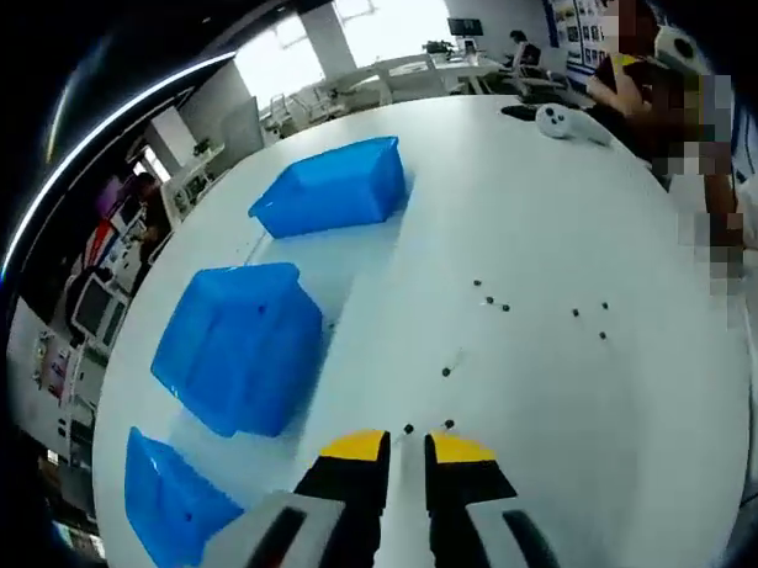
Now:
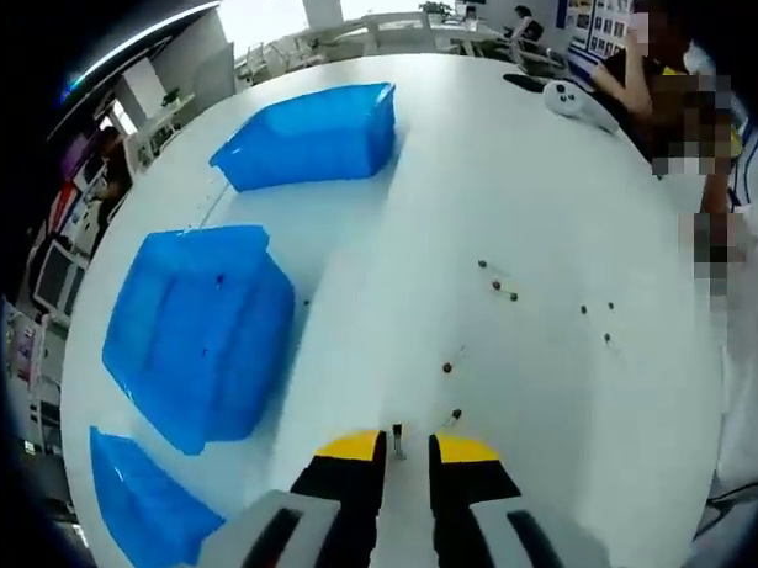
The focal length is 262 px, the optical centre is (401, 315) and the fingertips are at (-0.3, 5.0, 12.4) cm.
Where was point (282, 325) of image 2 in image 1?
[311, 344]
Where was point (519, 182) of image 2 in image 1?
[514, 208]
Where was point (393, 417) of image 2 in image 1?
[405, 418]
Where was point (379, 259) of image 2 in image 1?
[391, 287]
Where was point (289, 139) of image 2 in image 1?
[314, 192]
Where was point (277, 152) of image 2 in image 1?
[305, 203]
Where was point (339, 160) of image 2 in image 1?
[354, 208]
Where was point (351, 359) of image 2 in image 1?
[369, 370]
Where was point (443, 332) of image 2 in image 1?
[445, 343]
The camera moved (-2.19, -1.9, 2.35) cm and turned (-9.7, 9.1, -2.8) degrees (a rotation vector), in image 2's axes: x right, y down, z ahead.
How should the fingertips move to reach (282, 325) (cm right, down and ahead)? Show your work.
Same point in image 1: (311, 344)
Lens distortion: small
Corrected for the turn = (311, 344) rotated by (9.7, -9.1, 2.8) degrees = (261, 294)
Disparity in y = 294 − 325 = -31 px
Pixels from centre = 294 − 315 = -21 px
Depth = (focal length × move down − pixels from centre × move ahead) / disparity = (262 × (-1.9) − (-21) × 2.35) / (-31) = (-497.8 − (-49.35)) / (-31) = -448.45 / (-31) = 14.5 cm
Right of the camera ≈ -7.1 cm
Down from the camera ≈ 0.6 cm
From the fingertips = (right, down, depth) − fingertips = (-7.1, 0.6, 14.5) − (-0.3, 5.0, 12.4) = (-6.8, -4.4, 2.1) cm
Is that point where the fingertips would close? no
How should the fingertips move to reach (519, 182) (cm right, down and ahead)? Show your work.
Same point in image 1: (514, 208)
Lens distortion: too large to triangulate
Depth ≈ 18.6 cm
Right of the camera ≈ 10.1 cm
Down from the camera ≈ -11.3 cm
From the fingertips = (right, down, depth) − fingertips = (10.1, -11.3, 18.6) − (-0.3, 5.0, 12.4) = (10.4, -16.3, 6.2) cm
Is that point where the fingertips would close? no
